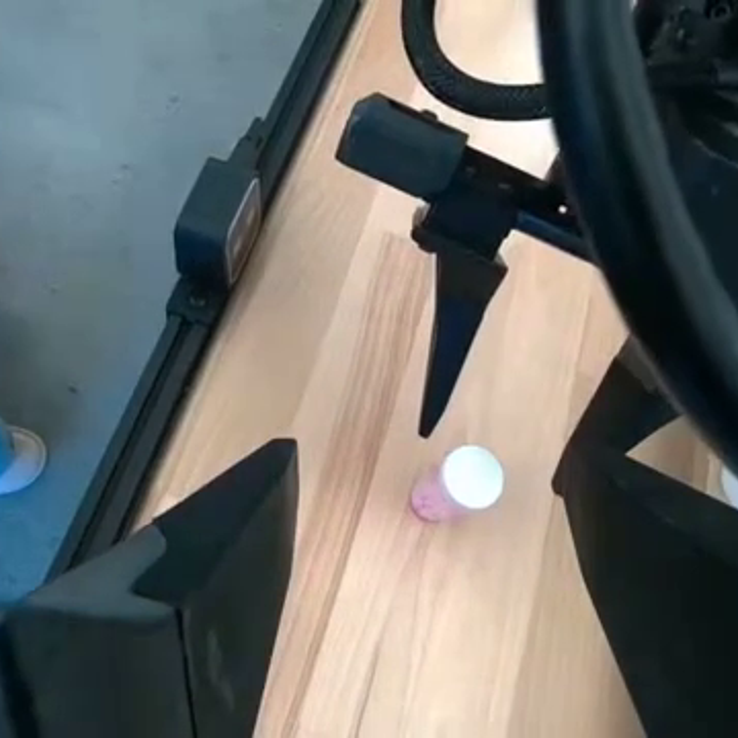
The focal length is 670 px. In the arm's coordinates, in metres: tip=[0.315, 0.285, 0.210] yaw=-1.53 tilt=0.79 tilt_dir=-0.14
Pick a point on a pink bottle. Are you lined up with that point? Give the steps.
Pink bottle: pixel (460, 488)
Spot straight below the gripper: (296, 599)
Error right in the picture ≈ 0.061 m
Error up in the picture ≈ 0.040 m
Picture right, in the arm's axes = (cos(yaw), sin(yaw)) = (cos(-1.53), sin(-1.53)) = (0.041, -0.999)
Picture up, in the arm's axes = (-sin(yaw), cos(yaw)) = (0.999, 0.041)
Move = error right * picture right + error up * picture up = 0.061 * (0.041, -0.999) + 0.040 * (0.999, 0.041) = (0.042, -0.059) m
Target = tip + move = (0.315, 0.285) + (0.042, -0.059) = (0.357, 0.226) m
Distance to move = sqrt(0.042^2 + (-0.059)^2) = 0.072 m
Lined up (within 0.02 m)? 0.072 >= 0.02, so no
